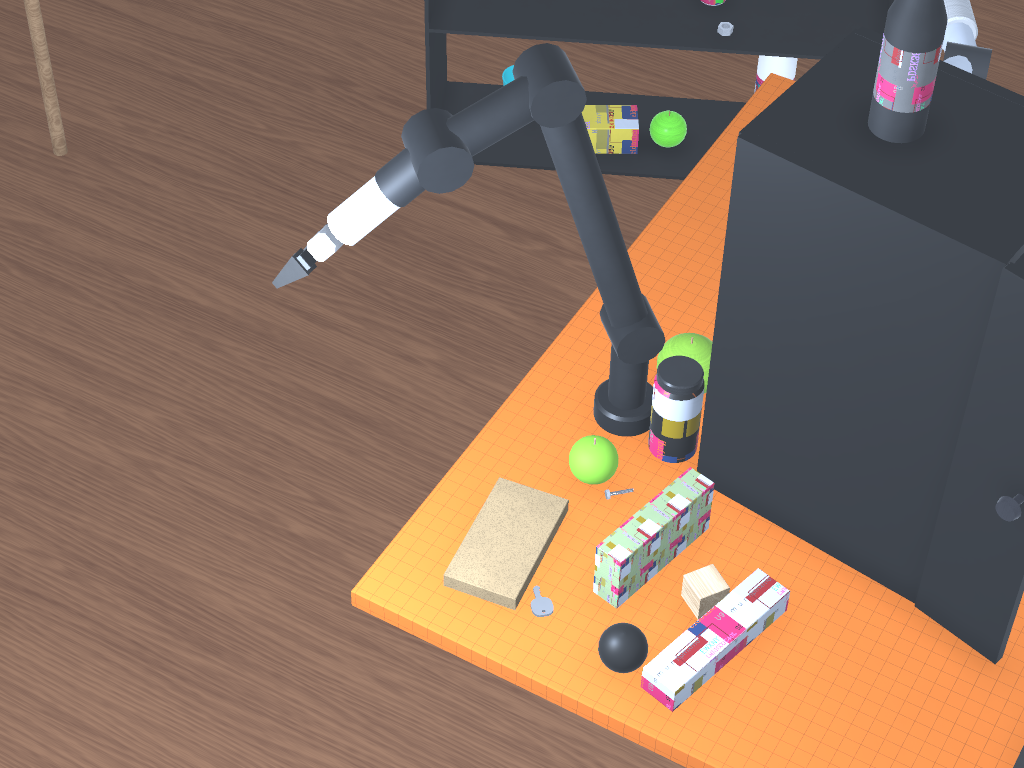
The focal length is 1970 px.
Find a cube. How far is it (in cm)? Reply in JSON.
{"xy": [703, 589], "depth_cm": 227.0}
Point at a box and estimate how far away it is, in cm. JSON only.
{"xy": [714, 639], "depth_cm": 222.3}
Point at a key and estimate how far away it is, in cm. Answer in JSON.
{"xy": [541, 604], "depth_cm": 229.7}
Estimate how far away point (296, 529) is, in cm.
328.7
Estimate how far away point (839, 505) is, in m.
2.293
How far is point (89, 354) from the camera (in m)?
3.567
